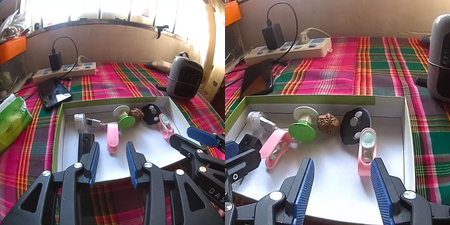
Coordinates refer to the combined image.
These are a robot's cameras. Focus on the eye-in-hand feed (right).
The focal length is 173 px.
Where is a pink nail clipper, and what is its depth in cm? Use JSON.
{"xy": [366, 151], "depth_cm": 16.6}
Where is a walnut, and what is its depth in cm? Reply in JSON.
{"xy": [328, 122], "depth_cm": 19.9}
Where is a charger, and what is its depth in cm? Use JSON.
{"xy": [272, 37], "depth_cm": 38.9}
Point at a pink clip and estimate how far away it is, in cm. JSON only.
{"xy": [275, 148], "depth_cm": 18.8}
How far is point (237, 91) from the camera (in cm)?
33.4
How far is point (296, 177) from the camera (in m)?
0.10
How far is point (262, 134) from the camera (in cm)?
22.9
